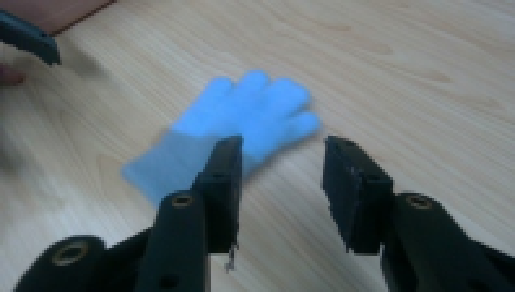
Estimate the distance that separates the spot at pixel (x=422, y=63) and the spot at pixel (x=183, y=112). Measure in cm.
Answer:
19.4 centimeters
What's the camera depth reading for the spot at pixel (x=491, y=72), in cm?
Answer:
20.6 centimeters
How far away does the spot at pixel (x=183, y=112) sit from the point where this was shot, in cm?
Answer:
19.3 centimeters
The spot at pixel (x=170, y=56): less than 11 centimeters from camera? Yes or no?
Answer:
no
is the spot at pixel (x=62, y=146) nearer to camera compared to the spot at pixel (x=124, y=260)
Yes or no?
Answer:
no
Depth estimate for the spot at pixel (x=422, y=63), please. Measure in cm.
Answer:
21.4 centimeters
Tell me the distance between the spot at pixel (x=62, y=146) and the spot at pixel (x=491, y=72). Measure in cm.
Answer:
33.2 centimeters
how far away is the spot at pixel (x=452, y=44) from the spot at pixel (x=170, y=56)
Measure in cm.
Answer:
24.2 centimeters
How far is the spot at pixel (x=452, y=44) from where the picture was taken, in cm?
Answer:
22.3 centimeters
